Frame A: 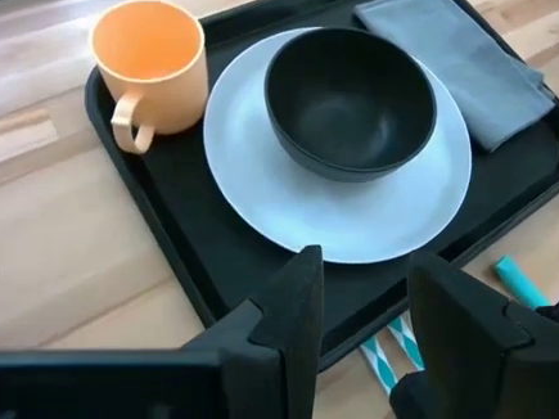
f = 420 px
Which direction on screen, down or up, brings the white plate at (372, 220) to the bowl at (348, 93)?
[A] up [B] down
A

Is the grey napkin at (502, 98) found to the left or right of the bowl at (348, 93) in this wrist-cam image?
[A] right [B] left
A

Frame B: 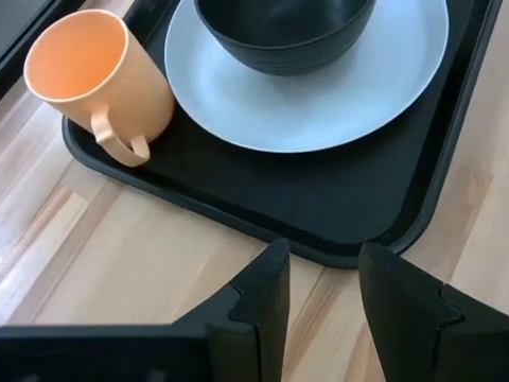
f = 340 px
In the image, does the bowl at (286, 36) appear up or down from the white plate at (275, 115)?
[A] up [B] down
A

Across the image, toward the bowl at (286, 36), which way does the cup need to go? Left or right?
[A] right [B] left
A

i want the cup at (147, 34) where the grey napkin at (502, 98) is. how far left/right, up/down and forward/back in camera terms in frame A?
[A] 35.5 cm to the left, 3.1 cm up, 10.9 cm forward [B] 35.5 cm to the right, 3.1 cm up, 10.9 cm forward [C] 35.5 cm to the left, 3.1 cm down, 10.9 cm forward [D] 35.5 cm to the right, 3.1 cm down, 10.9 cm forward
D

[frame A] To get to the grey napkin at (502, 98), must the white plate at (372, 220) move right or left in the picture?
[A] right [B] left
A

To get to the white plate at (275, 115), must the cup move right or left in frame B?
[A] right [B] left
A

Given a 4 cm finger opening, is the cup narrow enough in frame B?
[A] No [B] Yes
A

